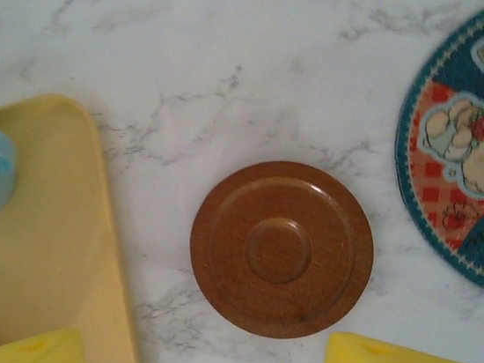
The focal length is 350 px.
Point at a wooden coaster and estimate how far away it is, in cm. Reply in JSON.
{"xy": [282, 238], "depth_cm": 21.4}
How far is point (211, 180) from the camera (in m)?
0.228
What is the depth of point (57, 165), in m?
0.244
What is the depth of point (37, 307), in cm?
25.1
